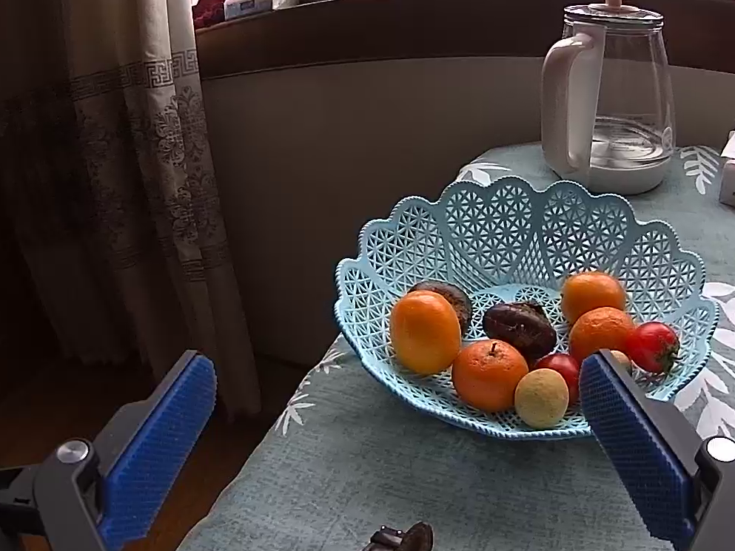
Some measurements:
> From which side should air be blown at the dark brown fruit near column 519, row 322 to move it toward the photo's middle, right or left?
Right
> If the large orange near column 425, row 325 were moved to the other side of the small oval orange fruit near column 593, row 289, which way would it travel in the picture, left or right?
Right
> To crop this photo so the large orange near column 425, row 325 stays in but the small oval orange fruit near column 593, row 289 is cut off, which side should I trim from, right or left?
Right
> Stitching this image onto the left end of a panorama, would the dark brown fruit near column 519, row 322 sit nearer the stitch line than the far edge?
Yes
